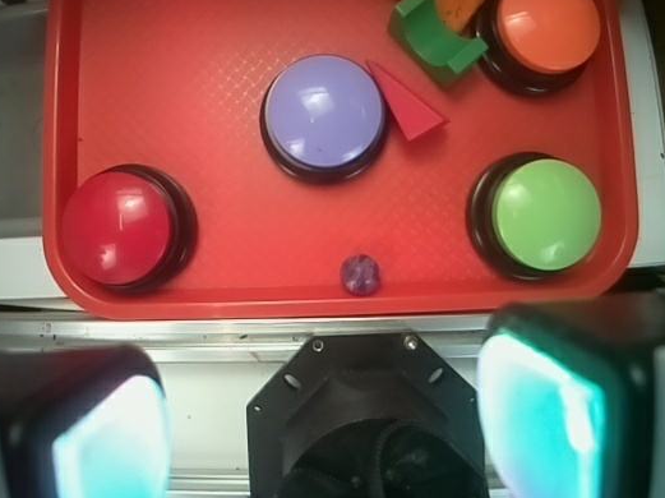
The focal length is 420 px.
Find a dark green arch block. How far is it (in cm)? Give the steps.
Pixel: (433, 36)
Endpoints: (400, 1), (469, 70)
Apparent span = √((469 - 400)² + (70 - 1)²) = 98 px
Real span ≈ 6.3 cm
Distance from the camera = focal length · real span / apparent span = 420 · 6.3 / 98 = 27.0 cm
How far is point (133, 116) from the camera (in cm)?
29.9
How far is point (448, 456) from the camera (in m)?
0.191
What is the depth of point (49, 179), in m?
0.286
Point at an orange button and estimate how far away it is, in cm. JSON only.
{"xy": [548, 21], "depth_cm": 26.5}
